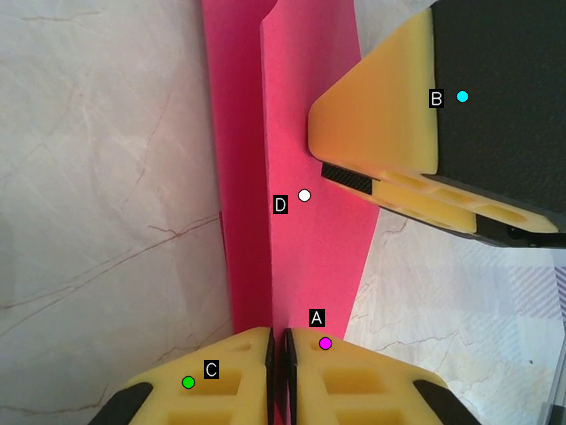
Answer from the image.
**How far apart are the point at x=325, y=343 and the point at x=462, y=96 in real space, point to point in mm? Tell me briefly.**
My estimate is 60 mm.

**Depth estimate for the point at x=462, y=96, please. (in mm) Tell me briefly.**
Roughly 69 mm from the viewpoint.

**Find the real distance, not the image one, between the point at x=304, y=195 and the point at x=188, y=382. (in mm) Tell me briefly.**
Just about 72 mm.

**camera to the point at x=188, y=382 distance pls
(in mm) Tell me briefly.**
Approximately 66 mm.

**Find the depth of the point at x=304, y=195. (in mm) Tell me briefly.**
Its depth is about 121 mm.

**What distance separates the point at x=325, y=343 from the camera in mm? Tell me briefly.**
Maybe 79 mm.

